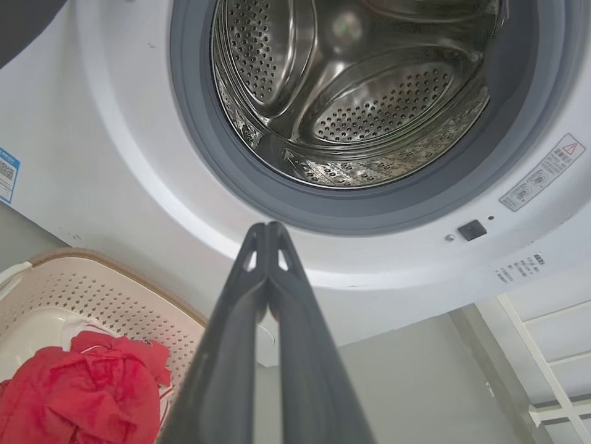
The image puts the clothes @ (77,395) at a depth of 11.4 in.
The image puts the spot at pixel (33,34) at a depth of 8.0 in.
Along the camera's viewing axis, the spot at pixel (31,324) is 15.3 in out.
In this photo, of the spot at pixel (480,190) and the spot at pixel (430,54), the one closer to the camera is the spot at pixel (480,190).
The real-world distance between the clothes @ (77,395) and the spot at pixel (430,54) is approximately 29.3 in.
By my estimate, the spot at pixel (183,71) is 10.9 in from the camera.
In this image, the depth of the spot at pixel (18,199) is roughly 15.7 in.
From the viewpoint of this photo, the spot at pixel (108,242) is 16.8 in away.
